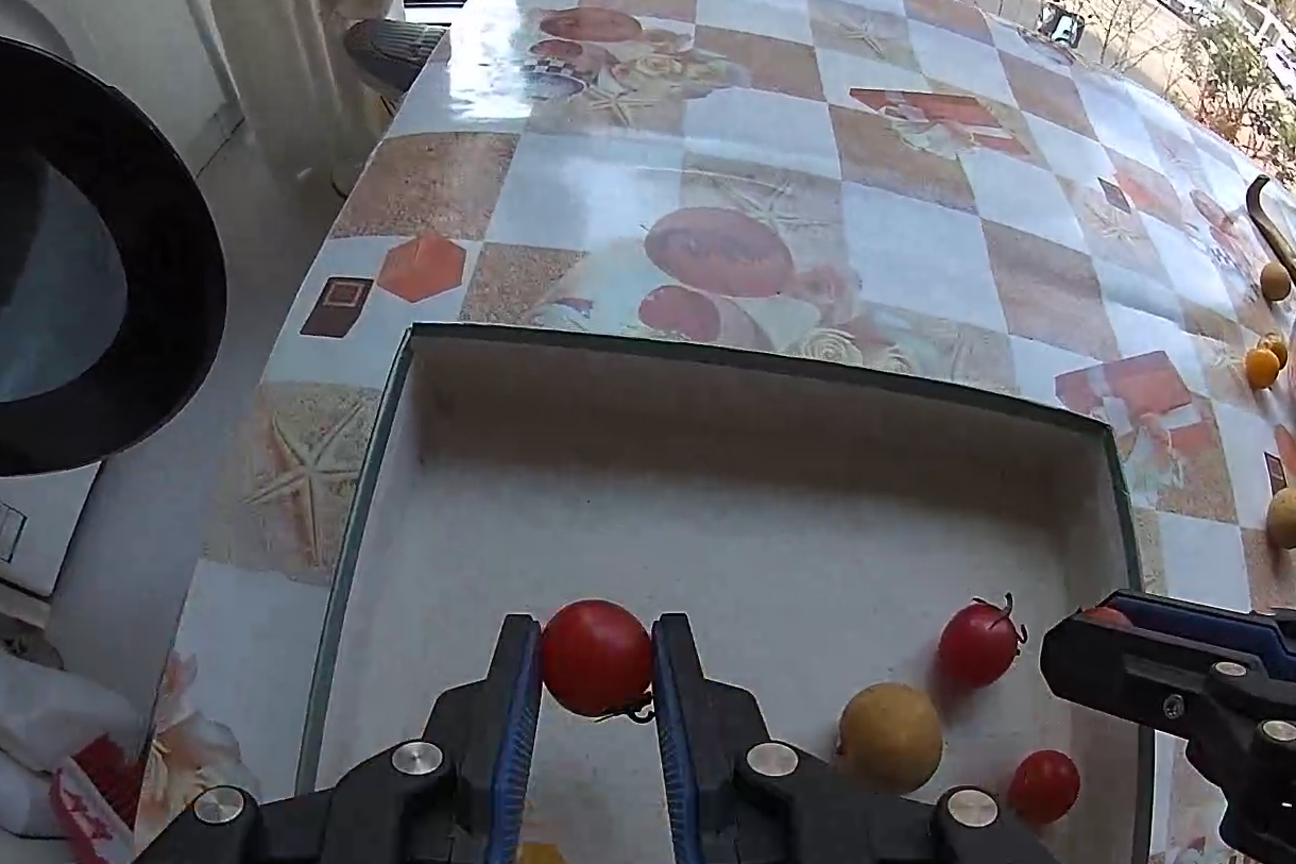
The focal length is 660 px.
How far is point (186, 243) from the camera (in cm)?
37.3
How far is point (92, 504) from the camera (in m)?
0.733
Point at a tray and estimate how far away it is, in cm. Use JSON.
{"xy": [697, 375], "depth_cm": 16.9}
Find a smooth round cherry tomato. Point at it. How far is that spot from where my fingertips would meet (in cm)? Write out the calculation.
Where the fingertips would meet: at (596, 635), depth ≈ 13.1 cm
Smooth round cherry tomato: at (596, 655), depth ≈ 11.3 cm
Forward = object depth − fingertip depth = 11.3 − 13.1 = -1.8 cm
Right of the fingertips ≈ 0.0 cm
Down from the fingertips ≈ -0.1 cm
Distance = √(forward² + right² + down²) = √((-1.8)² + 0.0² + (-0.1)²) = 1.8 cm
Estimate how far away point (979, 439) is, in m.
0.172
